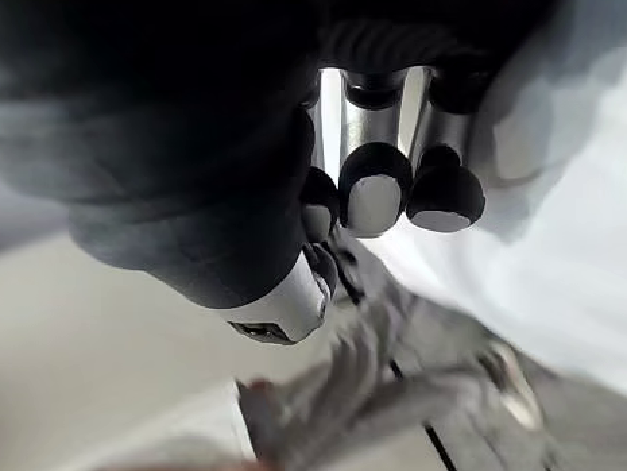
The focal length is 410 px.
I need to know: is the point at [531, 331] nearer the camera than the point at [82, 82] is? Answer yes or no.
no

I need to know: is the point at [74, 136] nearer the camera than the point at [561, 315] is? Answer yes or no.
yes

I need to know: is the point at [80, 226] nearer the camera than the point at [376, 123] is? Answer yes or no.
yes

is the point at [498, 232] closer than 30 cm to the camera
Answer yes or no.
yes

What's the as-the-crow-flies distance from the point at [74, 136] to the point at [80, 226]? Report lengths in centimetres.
2.3 cm

